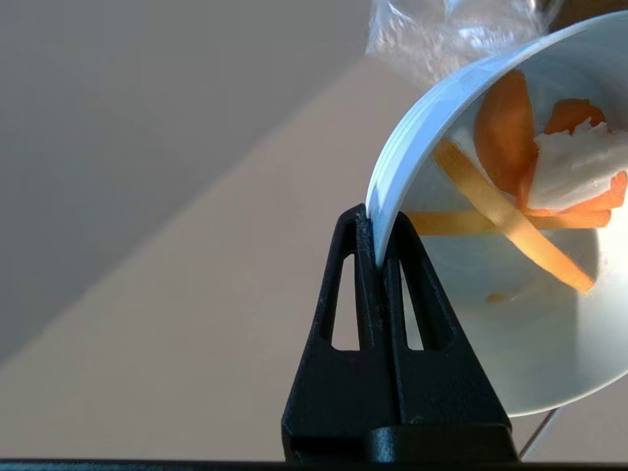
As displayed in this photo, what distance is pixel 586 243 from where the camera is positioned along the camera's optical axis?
0.512ft

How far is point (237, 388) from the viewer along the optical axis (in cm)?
24.9

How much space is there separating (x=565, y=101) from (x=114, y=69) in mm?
257

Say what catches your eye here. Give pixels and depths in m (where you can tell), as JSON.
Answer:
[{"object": "scraps", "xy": [528, 173]}, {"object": "dish", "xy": [578, 333], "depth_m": 0.151}]

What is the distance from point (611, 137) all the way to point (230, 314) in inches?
8.15

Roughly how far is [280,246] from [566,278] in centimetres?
16.6

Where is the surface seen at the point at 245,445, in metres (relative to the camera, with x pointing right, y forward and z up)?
(-0.038, 0.242, -0.118)

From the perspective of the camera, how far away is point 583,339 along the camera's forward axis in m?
0.15

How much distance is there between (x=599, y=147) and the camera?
14.0 cm

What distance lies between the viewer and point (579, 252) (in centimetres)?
15.7

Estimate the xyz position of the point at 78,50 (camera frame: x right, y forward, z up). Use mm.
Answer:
(-146, 273, 115)

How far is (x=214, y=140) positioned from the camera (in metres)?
0.28

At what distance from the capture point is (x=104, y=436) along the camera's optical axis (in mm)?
229

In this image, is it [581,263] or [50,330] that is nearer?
[581,263]

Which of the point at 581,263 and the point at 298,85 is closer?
the point at 581,263

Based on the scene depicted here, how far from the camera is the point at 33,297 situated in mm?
240

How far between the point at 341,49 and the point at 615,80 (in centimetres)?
22.5

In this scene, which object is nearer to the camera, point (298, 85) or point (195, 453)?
point (195, 453)
